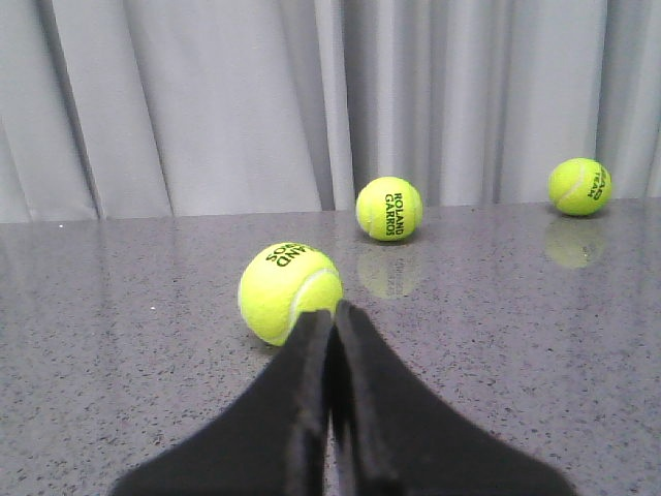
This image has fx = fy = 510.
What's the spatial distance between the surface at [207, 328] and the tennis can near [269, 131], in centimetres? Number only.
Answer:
Not found
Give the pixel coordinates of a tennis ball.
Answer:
[289, 292]
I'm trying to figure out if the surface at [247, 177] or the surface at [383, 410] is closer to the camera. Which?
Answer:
surface at [383, 410]
